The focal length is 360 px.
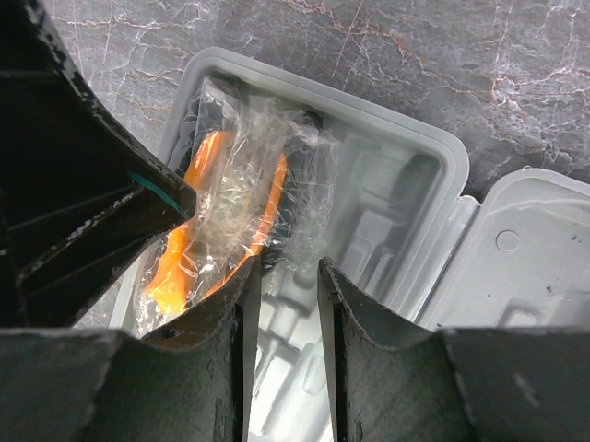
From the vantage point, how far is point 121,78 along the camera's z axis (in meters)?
0.19

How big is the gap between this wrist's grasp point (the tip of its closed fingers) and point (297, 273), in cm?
1.6

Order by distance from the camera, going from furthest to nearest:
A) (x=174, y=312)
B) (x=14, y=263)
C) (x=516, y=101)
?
1. (x=174, y=312)
2. (x=516, y=101)
3. (x=14, y=263)

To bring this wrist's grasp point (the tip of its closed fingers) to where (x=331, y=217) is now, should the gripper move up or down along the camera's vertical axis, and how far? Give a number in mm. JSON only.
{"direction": "up", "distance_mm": 20}

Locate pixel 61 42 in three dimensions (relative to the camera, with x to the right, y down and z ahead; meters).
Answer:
(-0.044, -0.034, 0.067)

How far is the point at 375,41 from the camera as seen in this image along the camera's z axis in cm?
15.0

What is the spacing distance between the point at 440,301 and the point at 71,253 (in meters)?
0.13

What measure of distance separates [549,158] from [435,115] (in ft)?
0.15

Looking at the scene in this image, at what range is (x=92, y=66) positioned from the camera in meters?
0.19

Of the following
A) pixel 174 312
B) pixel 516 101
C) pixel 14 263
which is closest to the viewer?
pixel 14 263

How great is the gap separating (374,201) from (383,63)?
2.28 inches

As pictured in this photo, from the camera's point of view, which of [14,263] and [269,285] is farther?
[269,285]

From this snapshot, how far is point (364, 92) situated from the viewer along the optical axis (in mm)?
155

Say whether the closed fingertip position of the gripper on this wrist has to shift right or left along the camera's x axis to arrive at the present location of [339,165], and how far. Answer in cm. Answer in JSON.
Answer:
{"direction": "right", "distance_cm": 2.3}

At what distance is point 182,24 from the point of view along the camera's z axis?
0.567ft

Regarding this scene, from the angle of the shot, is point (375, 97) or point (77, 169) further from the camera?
point (375, 97)

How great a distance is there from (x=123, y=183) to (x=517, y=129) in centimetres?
14.5

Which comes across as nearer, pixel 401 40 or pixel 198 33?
pixel 401 40

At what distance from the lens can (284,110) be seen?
143mm

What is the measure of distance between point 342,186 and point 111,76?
0.14m

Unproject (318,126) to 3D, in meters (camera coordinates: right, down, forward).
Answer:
(0.010, -0.038, 0.142)

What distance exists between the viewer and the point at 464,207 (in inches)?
5.09

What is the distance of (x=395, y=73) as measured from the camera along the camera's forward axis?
0.15m

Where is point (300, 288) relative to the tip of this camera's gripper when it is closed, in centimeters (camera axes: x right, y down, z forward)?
(0.6, 1.3, 1.8)

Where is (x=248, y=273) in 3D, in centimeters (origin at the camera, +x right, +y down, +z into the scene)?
(-1.5, 1.7, 12.1)

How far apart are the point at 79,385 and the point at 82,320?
22.2 cm

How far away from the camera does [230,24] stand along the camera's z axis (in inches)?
6.55
